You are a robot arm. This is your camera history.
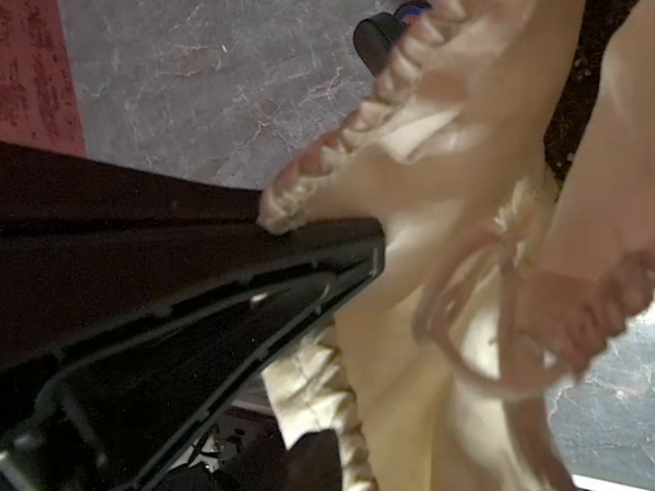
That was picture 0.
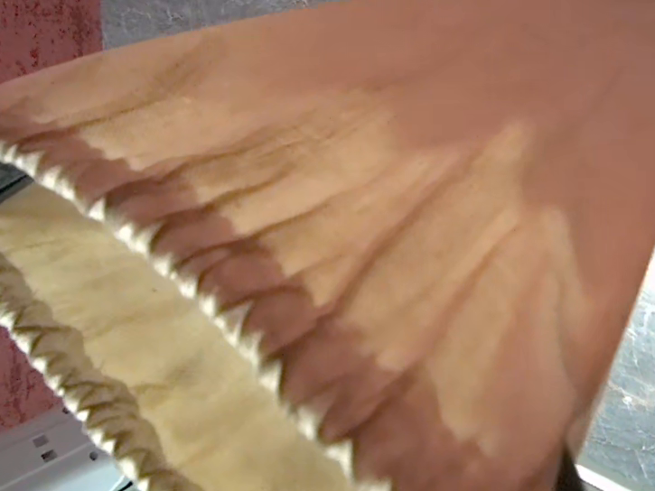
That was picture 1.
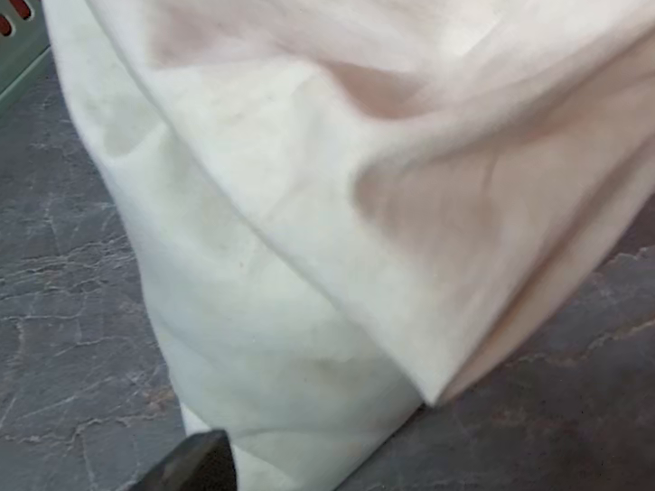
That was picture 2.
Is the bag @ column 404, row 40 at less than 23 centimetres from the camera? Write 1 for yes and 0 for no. 1
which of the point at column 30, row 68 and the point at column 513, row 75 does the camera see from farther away The point at column 30, row 68
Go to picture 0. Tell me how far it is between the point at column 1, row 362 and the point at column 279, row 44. Approx. 45.3 centimetres
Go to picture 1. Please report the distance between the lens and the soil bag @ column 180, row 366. Approx. 16.0 centimetres
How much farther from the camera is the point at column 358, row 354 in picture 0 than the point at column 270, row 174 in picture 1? 3.7 centimetres
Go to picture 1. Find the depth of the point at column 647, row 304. Approx. 36.4 centimetres
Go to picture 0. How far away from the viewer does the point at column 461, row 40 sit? Approx. 9.5 centimetres
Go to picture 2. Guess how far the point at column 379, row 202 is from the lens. Approx. 8.4 centimetres
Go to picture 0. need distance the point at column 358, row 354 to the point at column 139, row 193 Approx. 5.7 centimetres
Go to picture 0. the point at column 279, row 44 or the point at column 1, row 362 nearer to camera The point at column 1, row 362
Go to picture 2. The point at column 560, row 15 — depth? Approx. 8.8 centimetres
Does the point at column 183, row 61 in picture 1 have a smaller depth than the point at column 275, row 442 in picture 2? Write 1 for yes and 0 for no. 1
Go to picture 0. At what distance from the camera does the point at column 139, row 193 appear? Approx. 13.2 centimetres
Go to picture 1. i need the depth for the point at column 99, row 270 Approx. 16.7 centimetres
